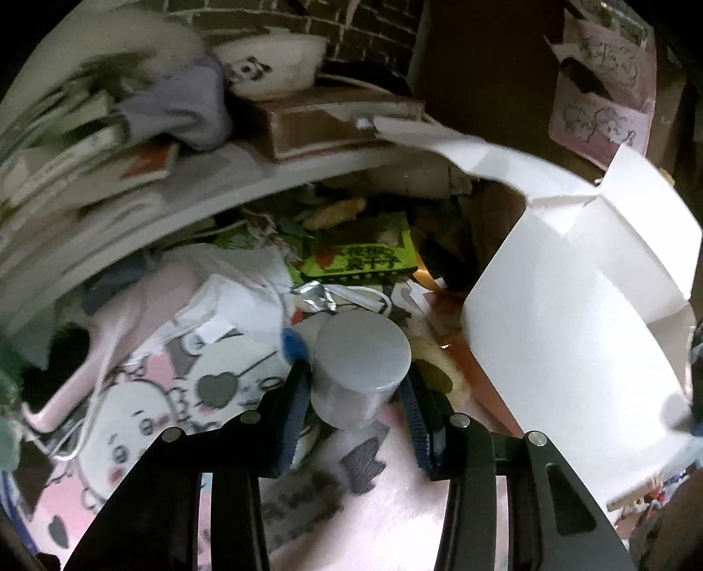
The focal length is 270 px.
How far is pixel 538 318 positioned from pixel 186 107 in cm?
27.8

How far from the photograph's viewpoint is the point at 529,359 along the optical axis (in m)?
0.098

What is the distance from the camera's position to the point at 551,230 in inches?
3.59

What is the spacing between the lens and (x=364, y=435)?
151mm

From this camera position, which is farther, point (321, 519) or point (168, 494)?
point (321, 519)

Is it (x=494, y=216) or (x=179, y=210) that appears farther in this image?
(x=494, y=216)

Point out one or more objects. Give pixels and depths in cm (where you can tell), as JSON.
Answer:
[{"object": "green snack packet", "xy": [365, 259], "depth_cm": 23.6}, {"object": "panda bowl", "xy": [273, 62]}, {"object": "white cardboard box", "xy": [571, 330], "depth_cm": 8.4}, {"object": "flat grey lid", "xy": [363, 351], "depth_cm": 11.2}, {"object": "purple cloth", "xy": [185, 109], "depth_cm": 15.0}, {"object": "brown box", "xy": [324, 124], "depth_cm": 18.7}]

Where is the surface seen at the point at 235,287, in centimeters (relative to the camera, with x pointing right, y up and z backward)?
(-8.7, 0.9, -19.1)

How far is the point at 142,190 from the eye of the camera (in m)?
0.131

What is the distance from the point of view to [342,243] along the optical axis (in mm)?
261

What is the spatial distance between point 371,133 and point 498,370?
221 millimetres

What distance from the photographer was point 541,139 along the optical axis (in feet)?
1.115

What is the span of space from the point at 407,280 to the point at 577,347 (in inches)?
6.99

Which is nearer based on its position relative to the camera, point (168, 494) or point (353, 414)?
point (168, 494)

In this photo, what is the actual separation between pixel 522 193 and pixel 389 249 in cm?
14.8

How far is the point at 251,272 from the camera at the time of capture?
0.216 meters

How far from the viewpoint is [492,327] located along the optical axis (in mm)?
115

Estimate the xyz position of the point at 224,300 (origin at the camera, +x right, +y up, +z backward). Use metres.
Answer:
(-0.096, -0.001, -0.190)
